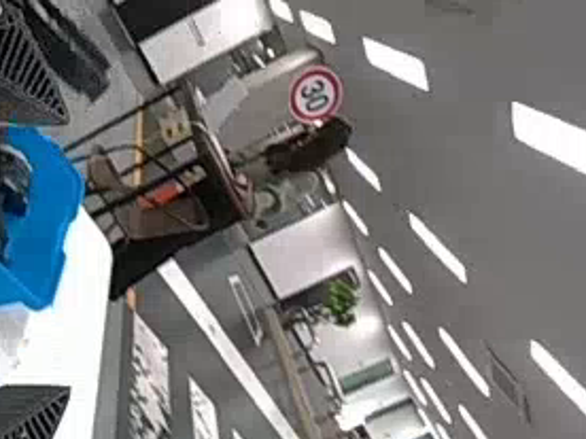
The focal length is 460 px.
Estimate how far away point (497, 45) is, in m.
2.744
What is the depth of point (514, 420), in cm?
492.5
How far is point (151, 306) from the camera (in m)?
3.247
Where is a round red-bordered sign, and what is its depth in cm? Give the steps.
Pixel: (315, 94)
Opposite edges: (291, 94), (342, 94)
Size in the image = 342 - 291 = 51 px
Actual size ~ 39.7 cm
Distance from the camera = focal length * actual size / size in the image = 460 * 39.7 / 51 = 358.1 cm
